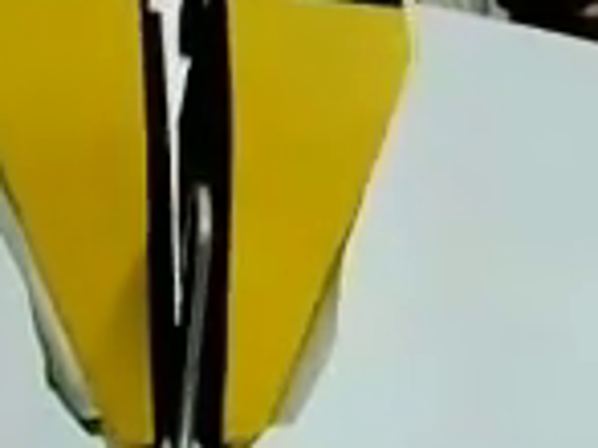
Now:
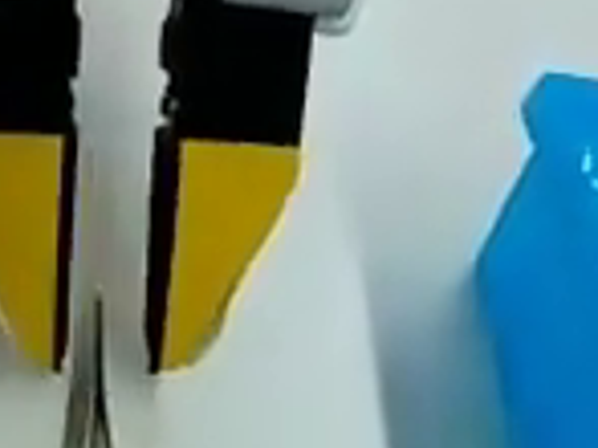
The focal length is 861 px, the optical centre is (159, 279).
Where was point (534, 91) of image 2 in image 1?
out of view
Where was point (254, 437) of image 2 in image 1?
out of view
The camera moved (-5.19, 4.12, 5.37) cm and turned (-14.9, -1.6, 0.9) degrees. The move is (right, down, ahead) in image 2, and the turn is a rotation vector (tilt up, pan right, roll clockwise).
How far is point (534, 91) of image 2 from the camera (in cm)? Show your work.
Same point in image 1: out of view, so can't triangulate
Estimated depth ≈ 15.8 cm
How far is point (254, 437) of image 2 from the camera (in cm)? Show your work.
Same point in image 1: out of view, so can't triangulate
Estimated depth ≈ 16.4 cm
